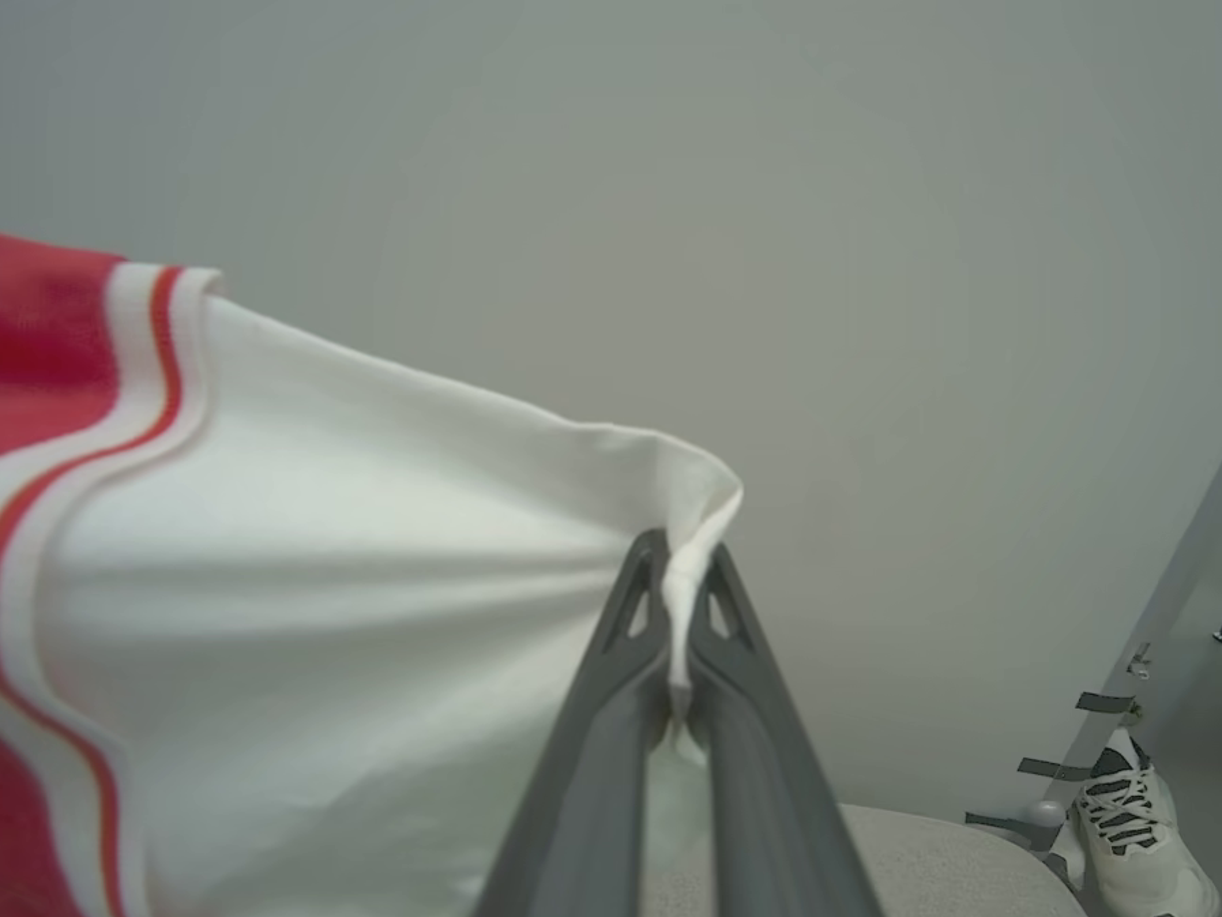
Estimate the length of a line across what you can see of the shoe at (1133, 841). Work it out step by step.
Physical size ≈ 10.6 cm
Edges: (1092, 862), (1176, 821)
Apparent size = √((1176 - 1092)² + (862 - 821)²) = 93 px
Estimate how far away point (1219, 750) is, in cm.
111.8
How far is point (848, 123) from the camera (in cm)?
44.4
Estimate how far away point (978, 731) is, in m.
0.644
